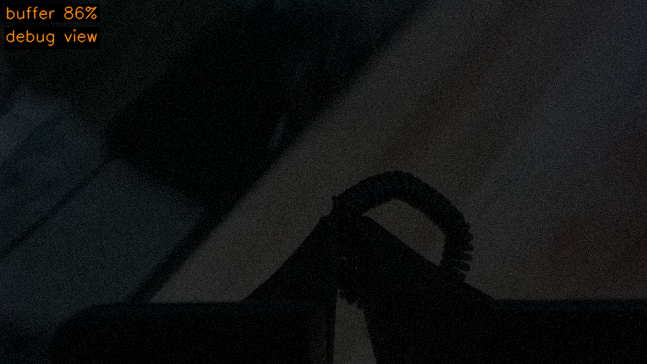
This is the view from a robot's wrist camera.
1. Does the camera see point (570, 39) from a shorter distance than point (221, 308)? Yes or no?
No
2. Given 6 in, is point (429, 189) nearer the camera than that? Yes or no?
Yes
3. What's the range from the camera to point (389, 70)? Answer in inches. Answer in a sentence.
I'd estimate 11.1 in.
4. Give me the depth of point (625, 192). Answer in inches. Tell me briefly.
Estimated at 7.0 in.
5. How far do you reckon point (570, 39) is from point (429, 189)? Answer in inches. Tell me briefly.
Straight line: 8.4 in.
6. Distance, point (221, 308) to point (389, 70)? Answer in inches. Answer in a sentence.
I'd say 10.9 in.
